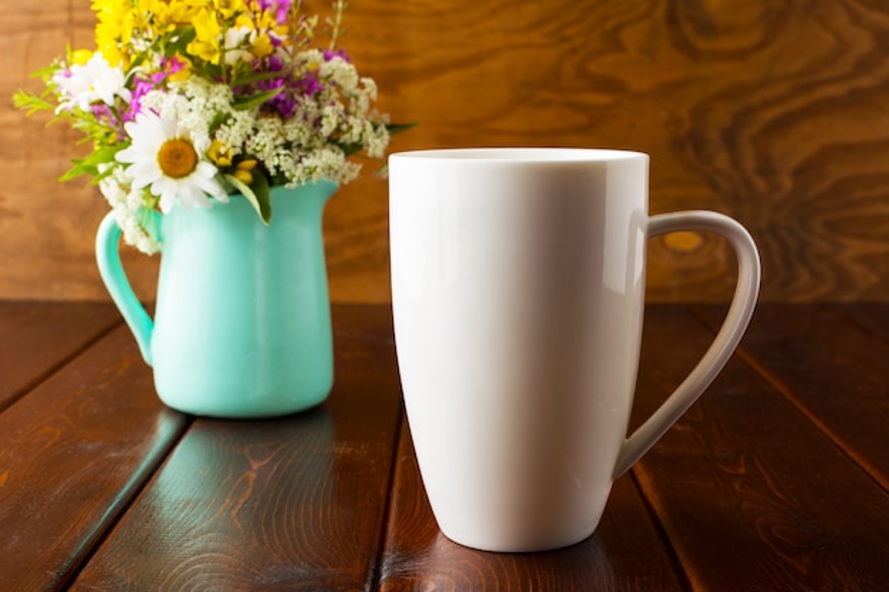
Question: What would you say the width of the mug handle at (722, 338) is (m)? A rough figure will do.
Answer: Around 0.05 m across.

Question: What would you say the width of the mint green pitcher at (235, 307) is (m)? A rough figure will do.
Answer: Around 0.09 m across.

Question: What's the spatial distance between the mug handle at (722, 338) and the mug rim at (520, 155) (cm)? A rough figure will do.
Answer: approx 10 cm

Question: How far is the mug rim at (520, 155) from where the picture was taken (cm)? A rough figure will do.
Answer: It's roughly 65 cm from the lens.

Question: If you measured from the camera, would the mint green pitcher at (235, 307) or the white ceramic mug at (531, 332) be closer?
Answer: The white ceramic mug, by the look of it.

